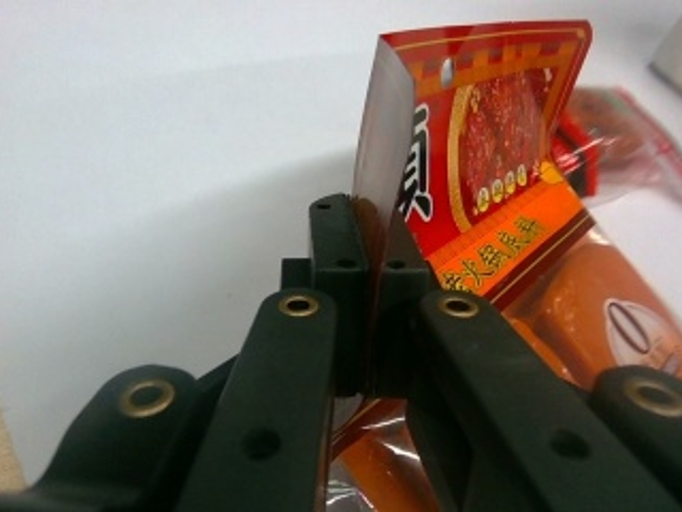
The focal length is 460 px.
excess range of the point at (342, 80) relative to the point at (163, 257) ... 9.8 cm
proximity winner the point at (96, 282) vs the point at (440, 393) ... the point at (440, 393)
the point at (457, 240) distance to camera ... 14.8 cm
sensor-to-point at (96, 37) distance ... 22.8 cm
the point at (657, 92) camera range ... 37.2 cm
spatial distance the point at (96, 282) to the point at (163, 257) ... 2.4 cm
